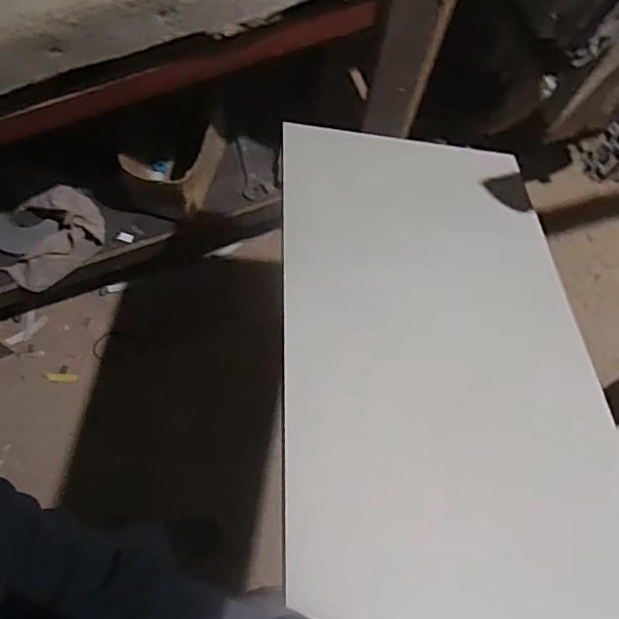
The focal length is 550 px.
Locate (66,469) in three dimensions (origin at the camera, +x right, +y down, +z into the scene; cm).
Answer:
(-65.6, 43.3, 137.8)

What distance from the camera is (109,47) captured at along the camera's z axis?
2.511 feet

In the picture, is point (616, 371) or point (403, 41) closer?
point (403, 41)

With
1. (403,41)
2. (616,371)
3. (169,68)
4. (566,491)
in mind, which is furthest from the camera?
(616,371)

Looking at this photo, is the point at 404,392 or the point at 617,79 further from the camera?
the point at 617,79

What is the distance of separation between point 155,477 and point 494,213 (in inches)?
44.27

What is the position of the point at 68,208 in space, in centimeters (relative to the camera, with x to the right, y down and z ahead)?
(-52.5, -21.2, 117.0)

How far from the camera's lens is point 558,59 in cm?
123.4

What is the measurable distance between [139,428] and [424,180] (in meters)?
1.044

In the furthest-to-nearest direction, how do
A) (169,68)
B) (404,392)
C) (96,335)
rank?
1. (96,335)
2. (169,68)
3. (404,392)

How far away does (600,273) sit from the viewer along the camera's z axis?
172.0 centimetres

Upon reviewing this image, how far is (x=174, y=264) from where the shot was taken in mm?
1590

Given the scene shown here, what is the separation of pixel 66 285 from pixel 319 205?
96.2 cm

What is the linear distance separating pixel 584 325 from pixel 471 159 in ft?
3.187

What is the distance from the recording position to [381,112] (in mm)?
1155

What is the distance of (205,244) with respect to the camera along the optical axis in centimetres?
160.7

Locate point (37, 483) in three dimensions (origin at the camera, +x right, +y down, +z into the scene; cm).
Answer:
(-71.9, 46.2, 133.4)

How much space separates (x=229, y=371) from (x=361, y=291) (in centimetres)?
99.0

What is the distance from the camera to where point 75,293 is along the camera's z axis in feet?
4.941

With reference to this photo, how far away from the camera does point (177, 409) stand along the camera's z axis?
5.247 ft

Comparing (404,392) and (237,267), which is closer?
(404,392)

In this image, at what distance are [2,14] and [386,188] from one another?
58.0cm

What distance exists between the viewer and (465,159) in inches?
38.86
